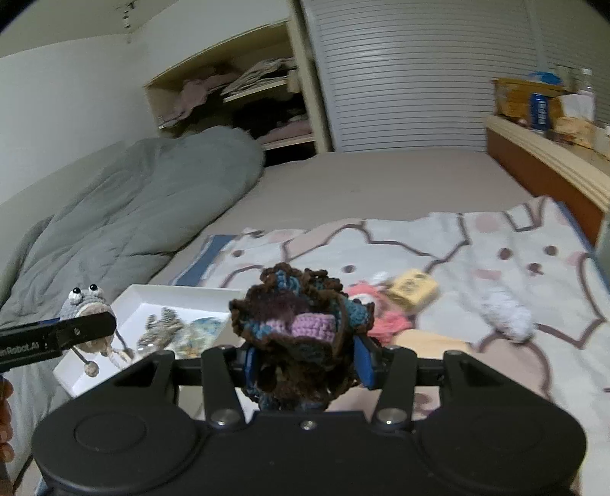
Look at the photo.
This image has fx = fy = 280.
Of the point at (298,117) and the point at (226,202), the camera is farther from the point at (298,117).
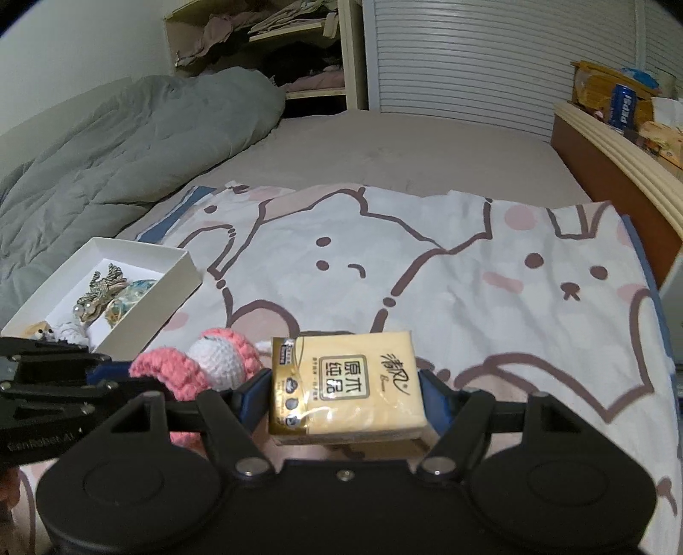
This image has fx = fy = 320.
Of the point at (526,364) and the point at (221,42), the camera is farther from the point at (221,42).
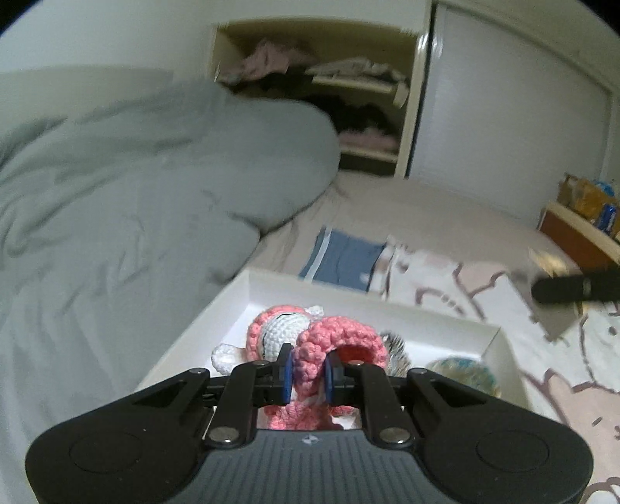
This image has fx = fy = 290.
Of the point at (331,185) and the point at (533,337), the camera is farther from the point at (331,185).
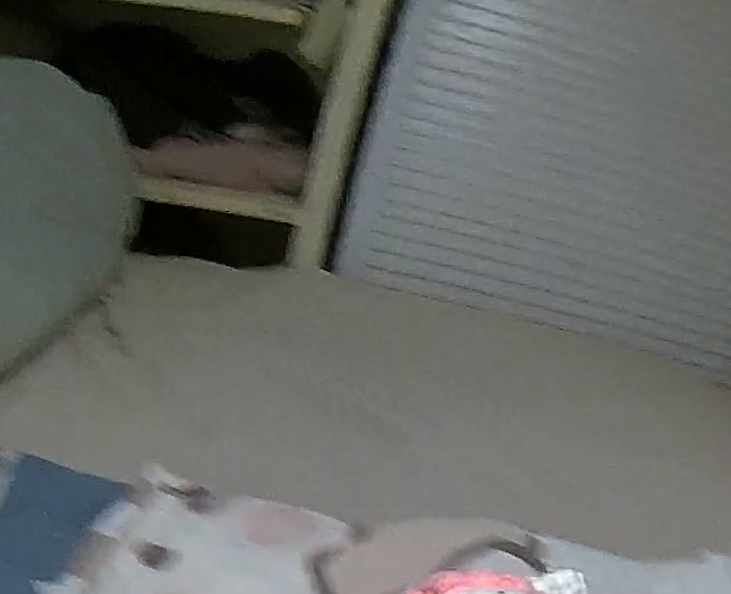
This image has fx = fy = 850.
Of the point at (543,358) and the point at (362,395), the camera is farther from the point at (543,358).
